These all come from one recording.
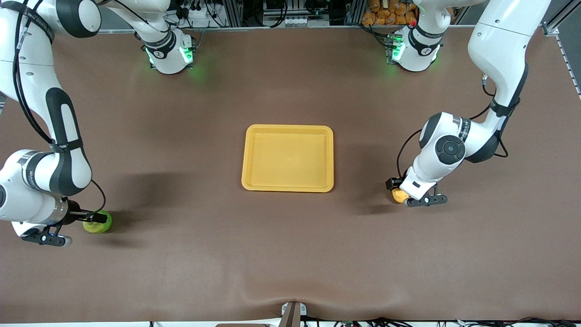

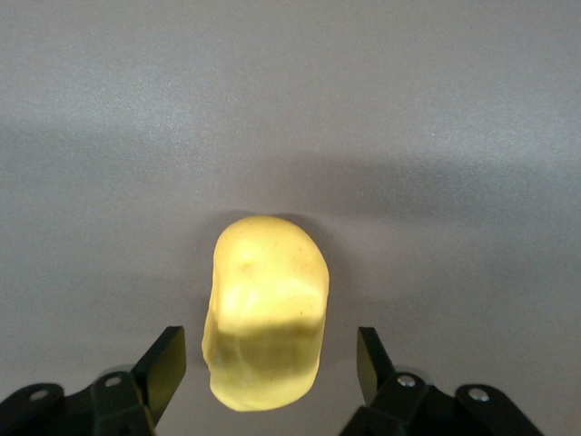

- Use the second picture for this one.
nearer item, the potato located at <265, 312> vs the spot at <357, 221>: The potato located at <265, 312>.
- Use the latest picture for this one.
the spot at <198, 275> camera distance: 19.0 centimeters.
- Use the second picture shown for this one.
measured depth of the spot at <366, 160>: 17.6 centimeters.
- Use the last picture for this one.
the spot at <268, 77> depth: 17.0 centimeters.
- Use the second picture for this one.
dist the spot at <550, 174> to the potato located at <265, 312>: 15.6 centimeters.
